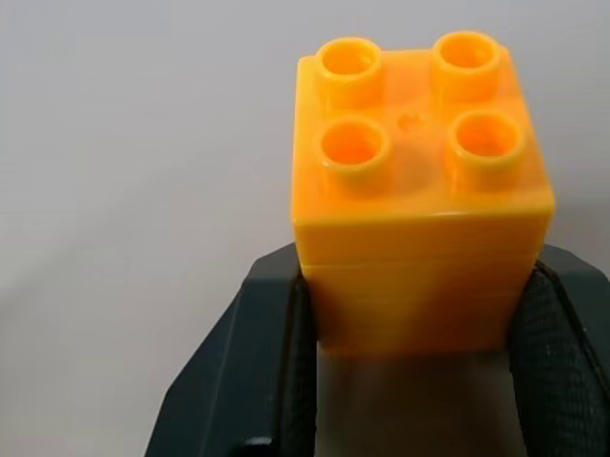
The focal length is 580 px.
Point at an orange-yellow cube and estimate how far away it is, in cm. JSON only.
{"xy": [423, 203], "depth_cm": 7.1}
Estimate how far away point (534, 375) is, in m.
0.080
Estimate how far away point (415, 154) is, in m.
0.076
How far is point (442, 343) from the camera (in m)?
0.093
